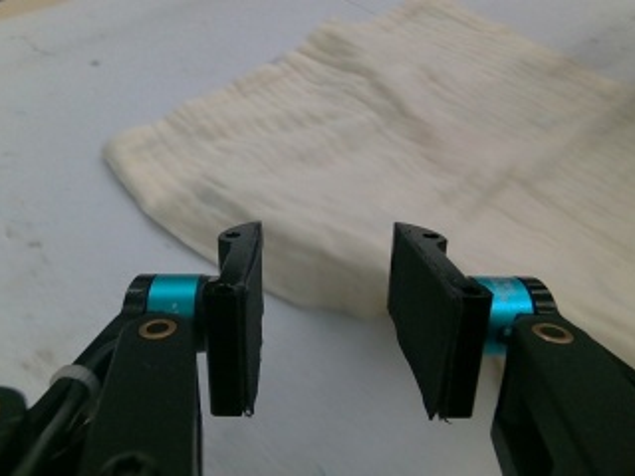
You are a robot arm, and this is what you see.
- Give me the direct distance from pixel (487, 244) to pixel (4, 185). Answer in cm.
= 22.9
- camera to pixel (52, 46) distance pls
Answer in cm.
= 27.5
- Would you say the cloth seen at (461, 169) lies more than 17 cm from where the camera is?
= Yes
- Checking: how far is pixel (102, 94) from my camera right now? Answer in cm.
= 24.6
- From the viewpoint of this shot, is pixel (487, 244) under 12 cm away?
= No
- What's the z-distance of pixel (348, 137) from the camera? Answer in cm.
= 23.9
